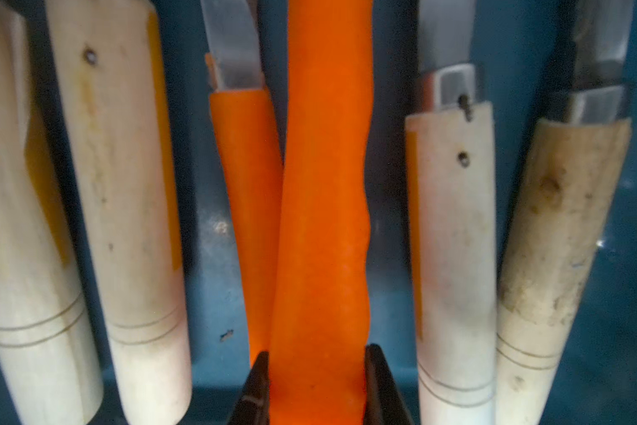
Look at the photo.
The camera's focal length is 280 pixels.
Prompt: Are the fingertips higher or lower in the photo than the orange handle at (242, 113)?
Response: lower

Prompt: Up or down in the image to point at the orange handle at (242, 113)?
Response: up

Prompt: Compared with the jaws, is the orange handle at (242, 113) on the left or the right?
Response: left

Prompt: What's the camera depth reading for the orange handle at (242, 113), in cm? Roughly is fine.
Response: 8 cm

